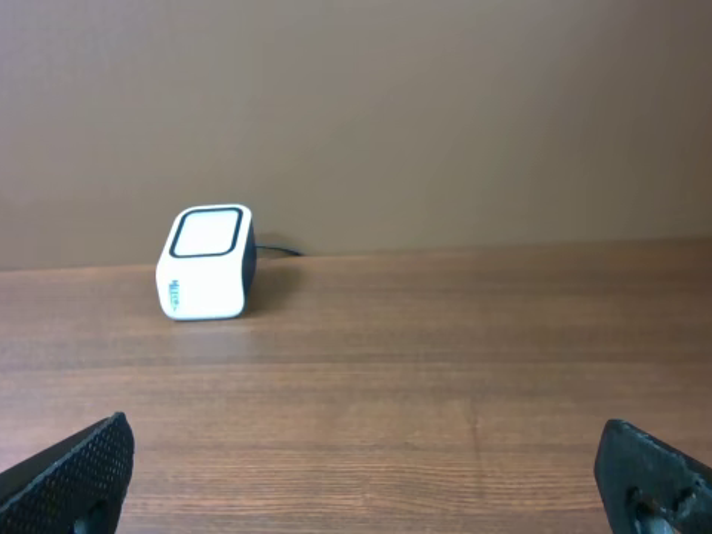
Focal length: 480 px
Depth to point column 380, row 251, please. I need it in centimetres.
Around 64.8 centimetres.
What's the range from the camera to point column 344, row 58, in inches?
Estimated at 21.4 inches.
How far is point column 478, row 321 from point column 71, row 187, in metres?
They're about 0.532 metres apart.
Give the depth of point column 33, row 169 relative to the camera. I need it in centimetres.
About 61.4 centimetres from the camera.
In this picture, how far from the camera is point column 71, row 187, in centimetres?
Estimated at 62.3 centimetres.
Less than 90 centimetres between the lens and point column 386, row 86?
yes
